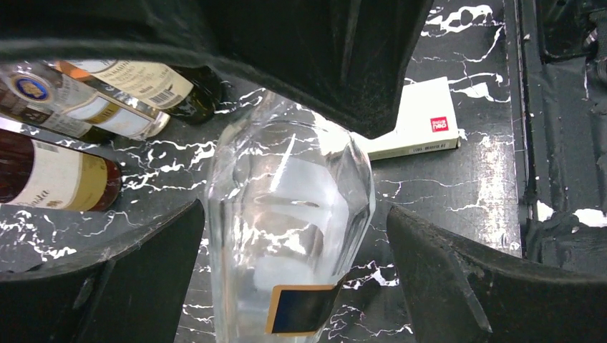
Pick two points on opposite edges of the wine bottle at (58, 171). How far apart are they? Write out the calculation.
Physical size ≈ 7.0 cm
Opposite edges: (55, 208), (61, 146)
Size in pixels = sqrt((61 - 55)^2 + (208 - 146)^2) = 62 px
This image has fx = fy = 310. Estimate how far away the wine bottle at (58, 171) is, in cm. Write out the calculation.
Depth = focal length * physical size / size in pixels = 310 * 7.0 / 62 = 35.0 cm
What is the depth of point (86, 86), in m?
0.31
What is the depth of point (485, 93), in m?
0.27
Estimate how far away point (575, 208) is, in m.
0.23
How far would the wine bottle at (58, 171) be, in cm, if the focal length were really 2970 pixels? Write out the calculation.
Depth = focal length * physical size / size in pixels = 2970 * 7.0 / 62 = 335.3 cm
